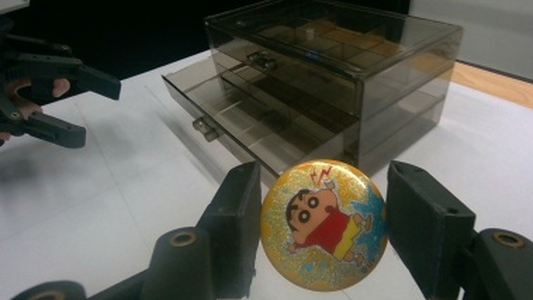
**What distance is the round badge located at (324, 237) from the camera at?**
Maybe 0.084m.

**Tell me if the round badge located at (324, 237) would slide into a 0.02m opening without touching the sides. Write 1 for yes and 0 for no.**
0

